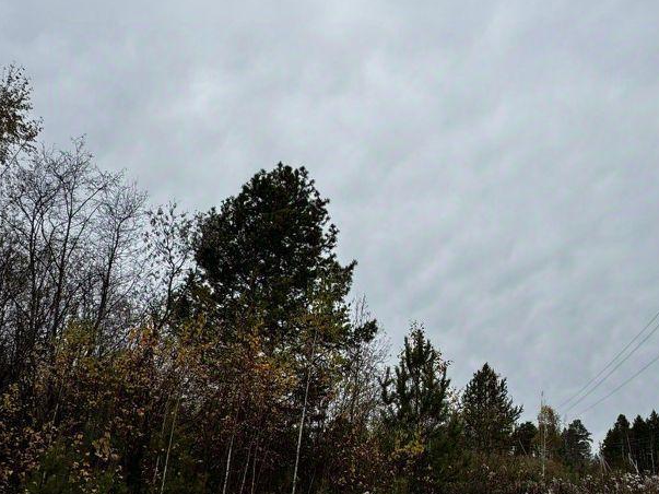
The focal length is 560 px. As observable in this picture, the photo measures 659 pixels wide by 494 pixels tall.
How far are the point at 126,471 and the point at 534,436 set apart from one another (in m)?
17.4

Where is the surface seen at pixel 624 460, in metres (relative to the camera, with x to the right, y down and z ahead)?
(11.76, 8.54, 20.03)

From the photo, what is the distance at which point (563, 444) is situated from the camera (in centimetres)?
2799

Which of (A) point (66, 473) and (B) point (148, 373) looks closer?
(A) point (66, 473)

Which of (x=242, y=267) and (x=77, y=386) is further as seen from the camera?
(x=242, y=267)

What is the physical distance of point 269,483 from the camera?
31.8 feet

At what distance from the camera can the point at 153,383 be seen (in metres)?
9.95

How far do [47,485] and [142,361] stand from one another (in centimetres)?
294

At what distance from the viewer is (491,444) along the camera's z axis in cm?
1476

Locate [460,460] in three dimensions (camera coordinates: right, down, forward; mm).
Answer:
(2699, 4439, 10662)

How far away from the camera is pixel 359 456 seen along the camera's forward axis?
10.1m

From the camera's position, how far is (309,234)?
18.0m

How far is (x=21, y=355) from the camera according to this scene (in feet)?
35.5

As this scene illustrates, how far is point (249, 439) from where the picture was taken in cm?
983

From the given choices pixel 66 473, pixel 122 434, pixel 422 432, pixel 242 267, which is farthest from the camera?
pixel 242 267

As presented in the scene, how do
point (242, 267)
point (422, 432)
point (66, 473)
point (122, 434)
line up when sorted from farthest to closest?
point (242, 267)
point (422, 432)
point (122, 434)
point (66, 473)

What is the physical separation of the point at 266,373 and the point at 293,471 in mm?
1951

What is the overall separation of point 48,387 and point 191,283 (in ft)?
17.1

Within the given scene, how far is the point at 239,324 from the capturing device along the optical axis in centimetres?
1215

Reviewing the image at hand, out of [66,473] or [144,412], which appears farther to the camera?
[144,412]

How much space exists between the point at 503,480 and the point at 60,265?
10437mm

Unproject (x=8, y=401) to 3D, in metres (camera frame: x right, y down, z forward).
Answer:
(-5.17, 2.62, 9.29)

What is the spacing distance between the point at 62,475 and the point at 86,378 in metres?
2.24
